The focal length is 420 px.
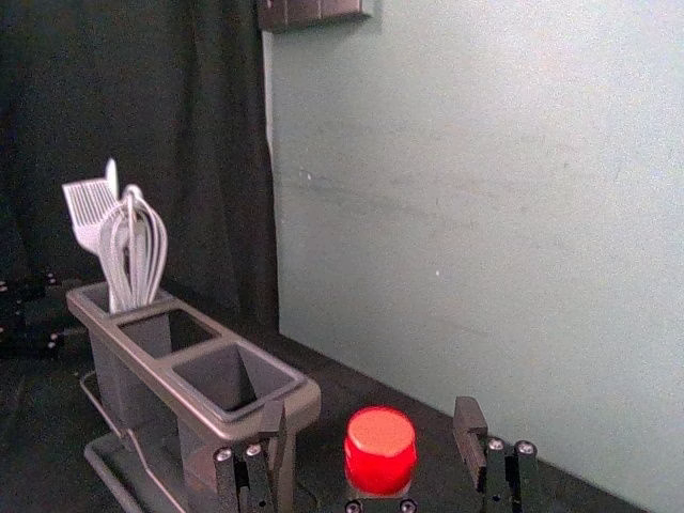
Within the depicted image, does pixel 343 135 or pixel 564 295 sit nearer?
pixel 564 295

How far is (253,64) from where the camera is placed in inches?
34.86

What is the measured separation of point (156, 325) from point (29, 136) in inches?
25.61

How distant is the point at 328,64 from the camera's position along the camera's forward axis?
0.81 meters

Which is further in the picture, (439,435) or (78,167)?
(78,167)

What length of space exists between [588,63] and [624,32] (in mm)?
47

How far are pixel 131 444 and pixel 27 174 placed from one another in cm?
64.3

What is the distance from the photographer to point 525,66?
597mm

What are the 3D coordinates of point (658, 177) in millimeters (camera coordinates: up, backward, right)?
(101, -529, 403)

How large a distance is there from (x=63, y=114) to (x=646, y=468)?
1114 mm

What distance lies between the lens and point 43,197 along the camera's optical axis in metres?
0.77

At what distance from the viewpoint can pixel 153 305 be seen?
1.015 ft

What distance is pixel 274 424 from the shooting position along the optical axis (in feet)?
0.47

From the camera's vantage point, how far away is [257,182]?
0.95 meters

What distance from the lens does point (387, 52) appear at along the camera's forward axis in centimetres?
72.8

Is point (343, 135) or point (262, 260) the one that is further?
point (262, 260)

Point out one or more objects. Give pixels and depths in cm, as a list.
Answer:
- cap [382, 447]: 17.1 cm
- dark curtain [129, 107]: 80.4 cm

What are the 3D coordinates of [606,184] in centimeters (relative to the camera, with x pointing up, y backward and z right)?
(10.0, -56.7, 36.0)
